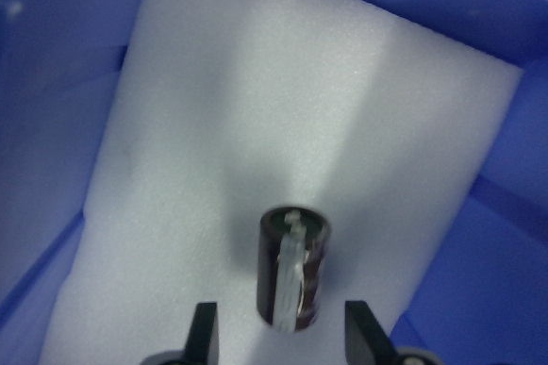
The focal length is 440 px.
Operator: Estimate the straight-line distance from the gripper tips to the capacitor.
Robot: approximately 4.8 centimeters
